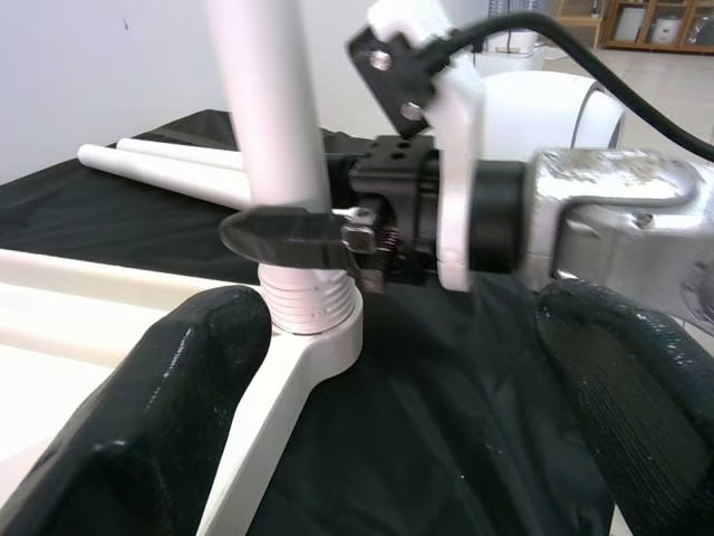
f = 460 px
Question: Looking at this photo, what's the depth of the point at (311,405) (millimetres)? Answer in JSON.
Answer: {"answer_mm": 231}

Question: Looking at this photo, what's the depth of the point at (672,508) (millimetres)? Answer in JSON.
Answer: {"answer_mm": 63}

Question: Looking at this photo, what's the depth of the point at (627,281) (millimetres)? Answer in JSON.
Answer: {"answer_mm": 159}

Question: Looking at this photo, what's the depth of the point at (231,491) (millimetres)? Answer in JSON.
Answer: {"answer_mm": 171}

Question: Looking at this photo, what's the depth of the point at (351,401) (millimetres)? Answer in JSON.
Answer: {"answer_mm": 231}

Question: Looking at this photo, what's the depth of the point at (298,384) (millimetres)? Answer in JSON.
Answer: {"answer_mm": 216}

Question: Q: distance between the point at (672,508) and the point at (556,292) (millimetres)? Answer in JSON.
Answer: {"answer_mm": 42}

